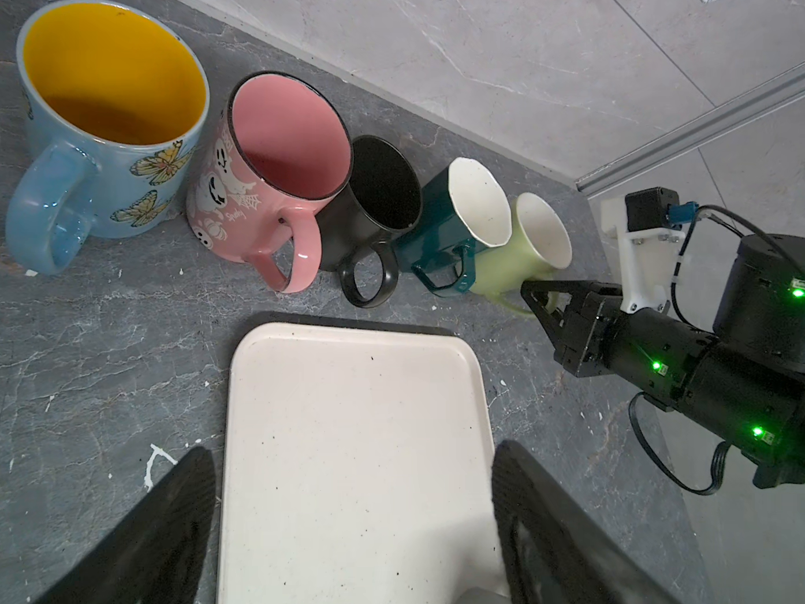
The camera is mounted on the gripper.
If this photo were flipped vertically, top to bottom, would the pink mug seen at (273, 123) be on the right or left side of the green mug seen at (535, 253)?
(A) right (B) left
B
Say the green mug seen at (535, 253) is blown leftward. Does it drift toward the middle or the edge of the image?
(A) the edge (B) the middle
B
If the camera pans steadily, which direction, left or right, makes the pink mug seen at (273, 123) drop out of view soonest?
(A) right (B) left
A
